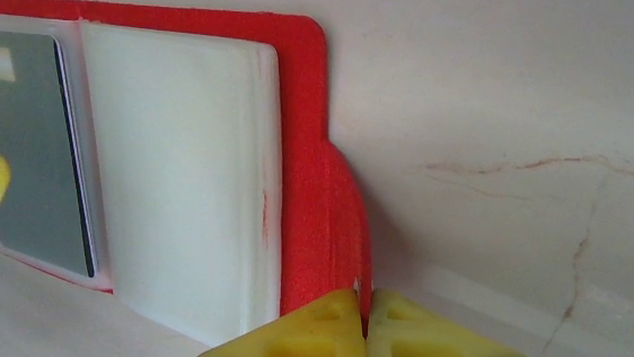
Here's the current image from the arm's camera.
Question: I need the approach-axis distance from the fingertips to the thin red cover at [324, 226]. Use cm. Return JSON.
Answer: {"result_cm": 2.7}

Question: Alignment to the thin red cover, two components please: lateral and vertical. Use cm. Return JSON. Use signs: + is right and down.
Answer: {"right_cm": -1.1, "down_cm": -0.4}

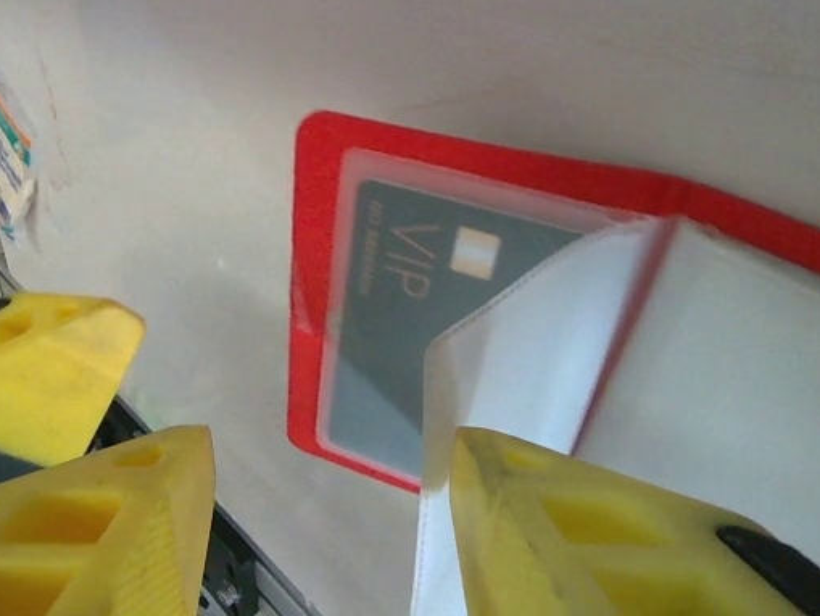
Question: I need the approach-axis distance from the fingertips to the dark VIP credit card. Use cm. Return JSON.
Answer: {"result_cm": 4.8}

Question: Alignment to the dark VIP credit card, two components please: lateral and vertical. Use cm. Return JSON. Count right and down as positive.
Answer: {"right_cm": 2.1, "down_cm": -0.7}

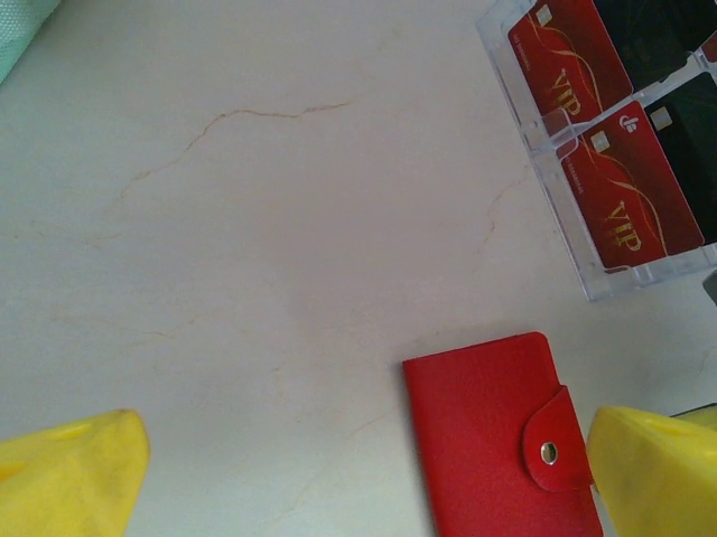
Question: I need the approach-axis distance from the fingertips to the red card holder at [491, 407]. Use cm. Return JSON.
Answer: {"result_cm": 8.7}

